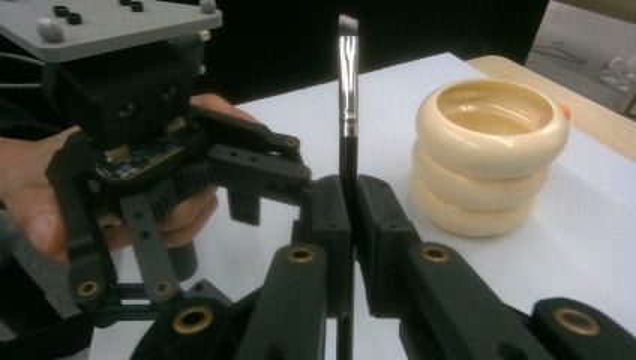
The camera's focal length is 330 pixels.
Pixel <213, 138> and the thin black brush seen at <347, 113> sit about 10.6 cm from each other.
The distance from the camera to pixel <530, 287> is 23.6 cm.
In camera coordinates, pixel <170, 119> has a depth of 15.5 cm.
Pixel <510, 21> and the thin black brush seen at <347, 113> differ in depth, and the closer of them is the thin black brush seen at <347, 113>.
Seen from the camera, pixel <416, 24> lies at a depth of 99.0 cm.
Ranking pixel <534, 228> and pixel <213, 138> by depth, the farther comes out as pixel <534, 228>.
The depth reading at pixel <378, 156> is 35.6 cm.
